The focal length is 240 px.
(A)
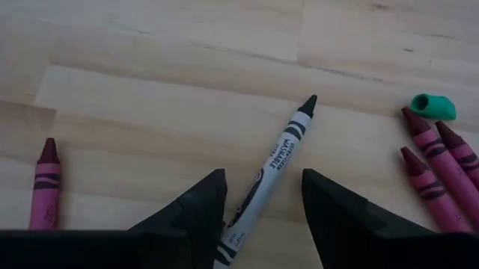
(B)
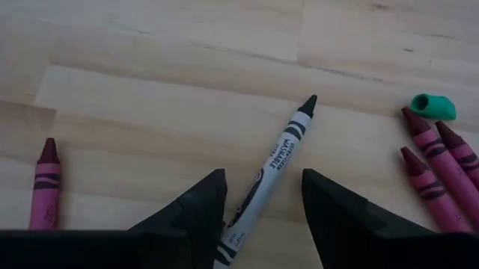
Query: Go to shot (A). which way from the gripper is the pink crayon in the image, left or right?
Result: left
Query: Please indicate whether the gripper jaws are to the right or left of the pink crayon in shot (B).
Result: right
